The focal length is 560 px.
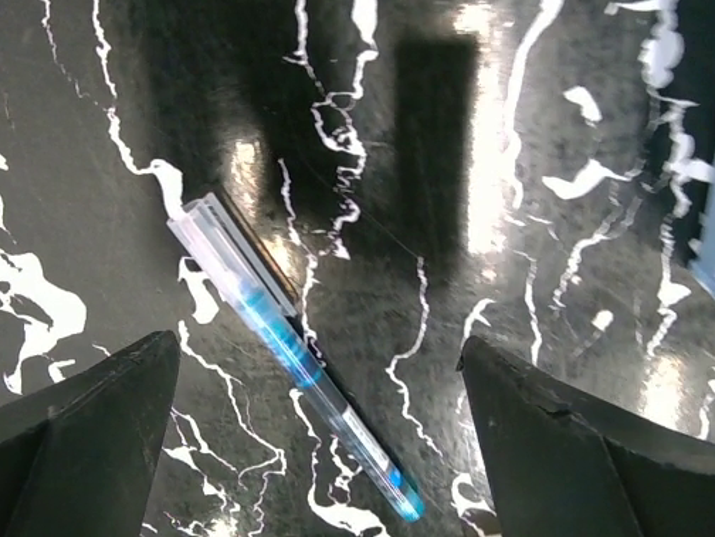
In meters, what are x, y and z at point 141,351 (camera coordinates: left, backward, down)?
(0.048, -0.121, 0.019)

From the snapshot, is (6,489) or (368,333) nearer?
(6,489)

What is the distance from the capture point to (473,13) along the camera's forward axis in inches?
5.12

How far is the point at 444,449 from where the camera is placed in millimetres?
200

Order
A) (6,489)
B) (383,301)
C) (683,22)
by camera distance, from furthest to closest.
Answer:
(383,301), (683,22), (6,489)

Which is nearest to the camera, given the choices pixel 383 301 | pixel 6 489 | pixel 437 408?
pixel 6 489

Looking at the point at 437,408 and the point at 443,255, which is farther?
the point at 437,408

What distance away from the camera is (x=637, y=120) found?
14.4cm

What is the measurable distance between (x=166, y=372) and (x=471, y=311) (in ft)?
0.297

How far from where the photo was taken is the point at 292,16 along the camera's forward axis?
12.9 cm

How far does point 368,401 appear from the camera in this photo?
7.39 inches

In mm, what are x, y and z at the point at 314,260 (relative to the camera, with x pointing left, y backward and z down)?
(13, -160, -2)

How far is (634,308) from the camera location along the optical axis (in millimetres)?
173

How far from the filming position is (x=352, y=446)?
0.185 meters

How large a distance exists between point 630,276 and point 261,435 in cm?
13.1

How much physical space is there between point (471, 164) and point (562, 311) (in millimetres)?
58

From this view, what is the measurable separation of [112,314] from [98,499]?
3.20 inches

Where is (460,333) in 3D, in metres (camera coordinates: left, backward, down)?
(-0.032, -0.175, 0.020)

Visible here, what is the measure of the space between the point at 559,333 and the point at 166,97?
13.4 centimetres

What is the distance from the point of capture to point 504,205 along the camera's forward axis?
0.506 feet

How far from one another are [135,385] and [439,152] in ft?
0.306

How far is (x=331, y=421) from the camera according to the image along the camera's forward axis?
179 mm
